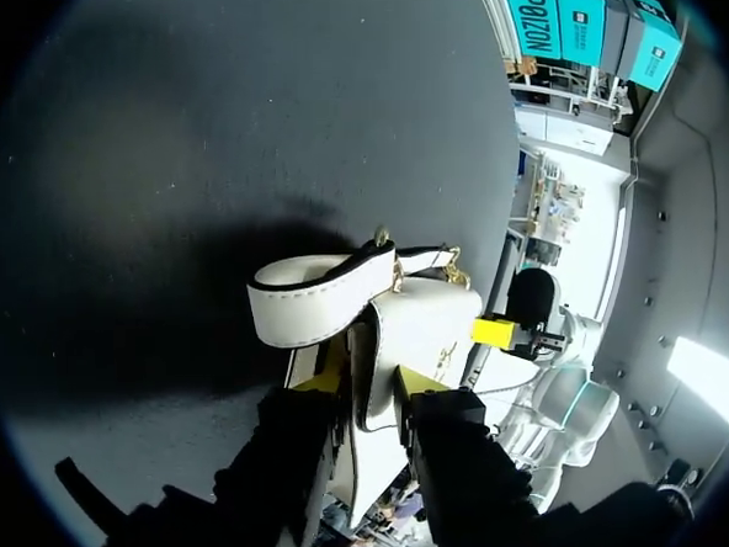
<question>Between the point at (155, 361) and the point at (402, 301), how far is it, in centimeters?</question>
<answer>10.7 centimeters</answer>
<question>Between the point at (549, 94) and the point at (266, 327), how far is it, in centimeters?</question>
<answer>397.1 centimeters</answer>
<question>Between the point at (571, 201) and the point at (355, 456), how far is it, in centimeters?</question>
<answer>528.6 centimeters</answer>
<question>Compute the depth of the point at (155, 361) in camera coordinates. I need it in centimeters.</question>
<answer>6.3 centimeters</answer>
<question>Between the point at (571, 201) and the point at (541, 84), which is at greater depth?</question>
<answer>the point at (571, 201)</answer>
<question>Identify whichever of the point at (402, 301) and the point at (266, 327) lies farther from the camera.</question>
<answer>the point at (402, 301)</answer>
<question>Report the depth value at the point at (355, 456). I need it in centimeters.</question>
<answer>9.9 centimeters</answer>
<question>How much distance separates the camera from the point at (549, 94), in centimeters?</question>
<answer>213.2 centimeters</answer>
